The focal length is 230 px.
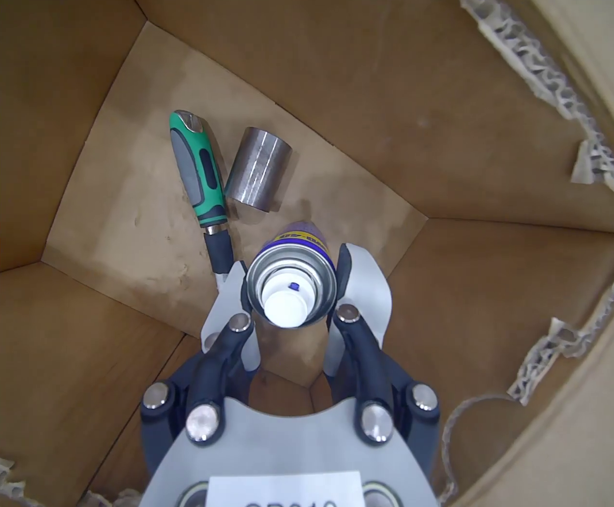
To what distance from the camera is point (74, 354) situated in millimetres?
152

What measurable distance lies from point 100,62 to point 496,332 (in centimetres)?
32.0

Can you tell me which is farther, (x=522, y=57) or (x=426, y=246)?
(x=426, y=246)

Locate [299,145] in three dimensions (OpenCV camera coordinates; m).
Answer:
(-0.010, -0.097, 0.213)

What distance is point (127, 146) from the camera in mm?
188

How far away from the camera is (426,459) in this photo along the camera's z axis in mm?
66

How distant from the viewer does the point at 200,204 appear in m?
0.18

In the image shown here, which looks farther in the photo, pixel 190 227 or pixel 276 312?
pixel 190 227

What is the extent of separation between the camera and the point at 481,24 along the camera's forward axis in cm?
6.4

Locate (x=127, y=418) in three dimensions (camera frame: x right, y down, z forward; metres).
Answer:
(-0.117, 0.108, 0.143)

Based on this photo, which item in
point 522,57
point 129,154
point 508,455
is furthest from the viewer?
point 129,154

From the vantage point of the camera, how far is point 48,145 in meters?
0.15

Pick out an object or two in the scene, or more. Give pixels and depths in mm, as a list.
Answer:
- blue spray can (293,283): 97 mm
- green-handled screwdriver (199,171): 176 mm
- short steel cylinder (259,168): 180 mm

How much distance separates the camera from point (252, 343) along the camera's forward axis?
8.7 cm

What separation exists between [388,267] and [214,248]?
0.18 meters

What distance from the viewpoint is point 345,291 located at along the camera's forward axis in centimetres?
9.6

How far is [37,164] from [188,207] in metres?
0.11

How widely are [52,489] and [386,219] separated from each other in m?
0.29
